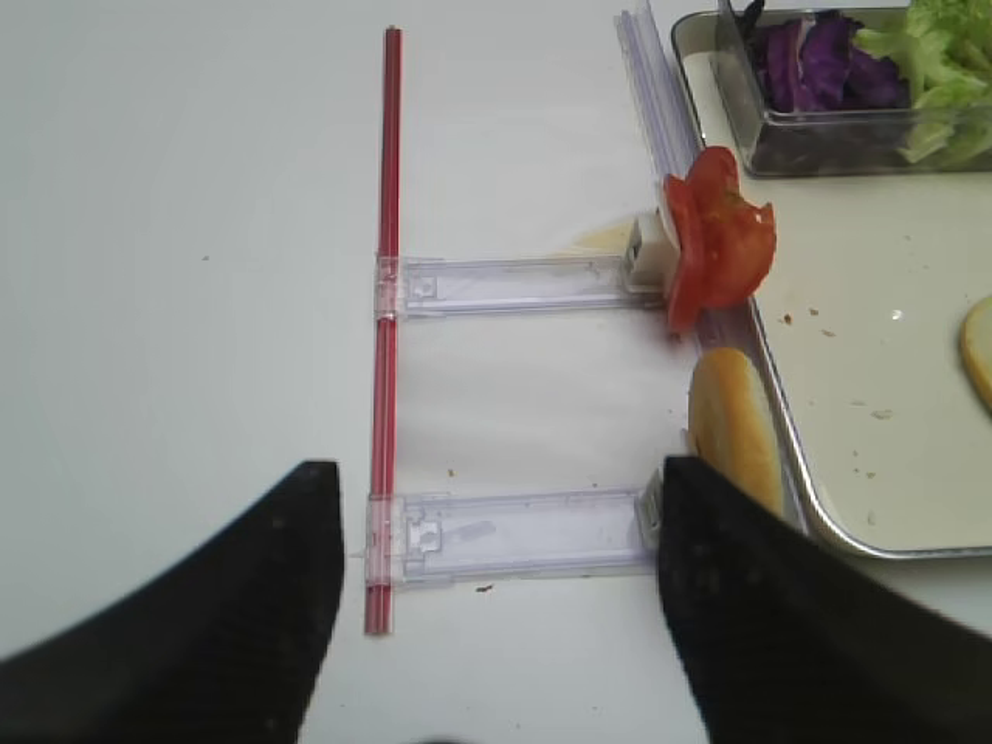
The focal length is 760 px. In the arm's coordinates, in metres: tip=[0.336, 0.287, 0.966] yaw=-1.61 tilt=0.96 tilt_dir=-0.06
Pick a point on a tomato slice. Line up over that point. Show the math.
Tomato slice: pixel (690, 275)
Going straight down, the gripper lands at: (486, 708)
Error right in the picture ~ 0.094 m
Error up in the picture ~ 0.172 m
Picture right, in the arm's axes = (cos(yaw), sin(yaw)) = (cos(-1.61), sin(-1.61)) = (-0.039, -0.999)
Picture up, in the arm's axes = (-sin(yaw), cos(yaw)) = (0.999, -0.039)
Move = error right * picture right + error up * picture up = 0.094 * (-0.039, -0.999) + 0.172 * (0.999, -0.039) = (0.168, -0.101) m
Goal = tip + move = (0.336, 0.287) + (0.168, -0.101) = (0.504, 0.186) m
Distance to move = sqrt(0.168**2 + (-0.101)**2) = 0.196 m
Lined up already (within 0.02 m)? 0.196 >= 0.02, so no
